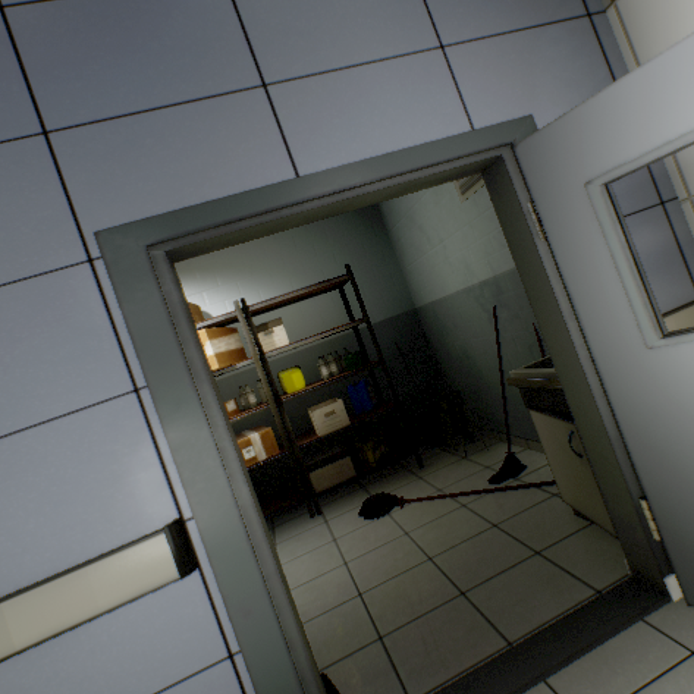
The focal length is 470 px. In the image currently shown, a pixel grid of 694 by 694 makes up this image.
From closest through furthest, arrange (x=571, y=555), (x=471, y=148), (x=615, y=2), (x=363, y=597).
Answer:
(x=471, y=148), (x=615, y=2), (x=571, y=555), (x=363, y=597)

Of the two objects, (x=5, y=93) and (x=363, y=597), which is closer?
(x=5, y=93)

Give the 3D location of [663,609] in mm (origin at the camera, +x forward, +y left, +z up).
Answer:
(2006, -1342, -1103)

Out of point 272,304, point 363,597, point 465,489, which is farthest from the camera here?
point 272,304

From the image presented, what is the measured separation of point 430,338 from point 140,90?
14.6 ft

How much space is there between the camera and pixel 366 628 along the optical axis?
8.79ft

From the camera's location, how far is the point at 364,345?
18.4ft

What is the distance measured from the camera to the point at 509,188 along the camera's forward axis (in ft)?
6.68

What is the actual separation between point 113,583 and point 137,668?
1.03 feet

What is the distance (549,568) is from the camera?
8.41 ft

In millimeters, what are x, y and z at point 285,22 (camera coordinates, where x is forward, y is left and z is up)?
(1863, 251, 1335)

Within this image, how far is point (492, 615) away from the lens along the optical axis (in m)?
2.38

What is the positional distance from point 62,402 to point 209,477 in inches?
22.0

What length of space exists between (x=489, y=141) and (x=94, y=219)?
5.28ft

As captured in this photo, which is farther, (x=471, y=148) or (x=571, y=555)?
(x=571, y=555)

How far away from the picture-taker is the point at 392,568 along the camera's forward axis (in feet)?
10.5

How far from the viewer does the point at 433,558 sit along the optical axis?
123 inches

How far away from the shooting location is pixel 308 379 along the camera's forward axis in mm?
5556

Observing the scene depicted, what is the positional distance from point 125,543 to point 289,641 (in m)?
0.67

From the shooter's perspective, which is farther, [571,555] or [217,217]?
[571,555]

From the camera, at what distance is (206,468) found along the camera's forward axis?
1.70 metres

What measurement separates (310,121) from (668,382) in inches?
67.6

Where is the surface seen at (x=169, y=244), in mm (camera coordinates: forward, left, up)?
(1730, 650, 383)
